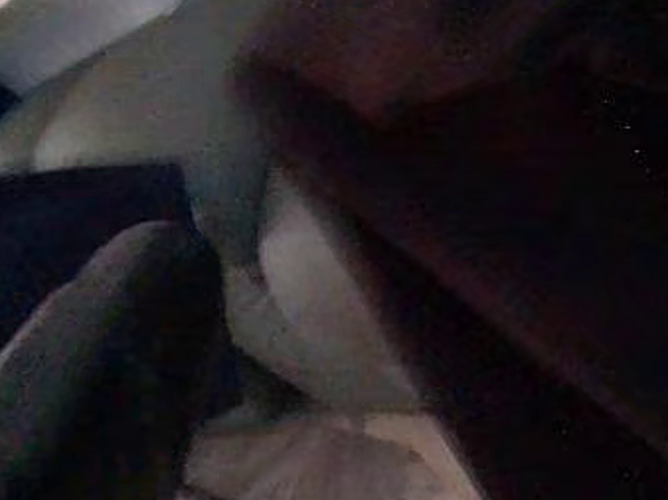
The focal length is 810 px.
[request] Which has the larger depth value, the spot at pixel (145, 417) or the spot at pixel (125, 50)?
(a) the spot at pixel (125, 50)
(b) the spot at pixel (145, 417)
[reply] (a)
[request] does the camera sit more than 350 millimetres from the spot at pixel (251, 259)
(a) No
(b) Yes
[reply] (b)
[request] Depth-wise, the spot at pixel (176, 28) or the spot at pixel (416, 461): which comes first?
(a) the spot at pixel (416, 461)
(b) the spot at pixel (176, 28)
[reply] (b)
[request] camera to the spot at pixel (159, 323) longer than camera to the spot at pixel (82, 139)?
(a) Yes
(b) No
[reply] (b)
